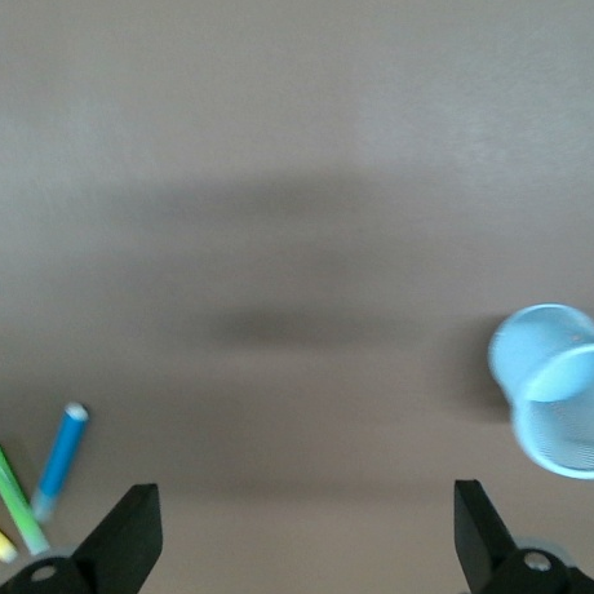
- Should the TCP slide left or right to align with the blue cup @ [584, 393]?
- right
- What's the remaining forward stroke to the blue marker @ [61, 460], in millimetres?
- 284 mm
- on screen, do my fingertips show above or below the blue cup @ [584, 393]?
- below
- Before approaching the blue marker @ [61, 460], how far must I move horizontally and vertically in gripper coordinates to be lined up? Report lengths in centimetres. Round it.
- left 24 cm and down 11 cm
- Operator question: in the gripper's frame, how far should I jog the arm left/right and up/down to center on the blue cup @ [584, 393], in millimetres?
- right 196 mm and down 28 mm
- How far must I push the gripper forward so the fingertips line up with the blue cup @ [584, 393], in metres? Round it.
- 0.21 m
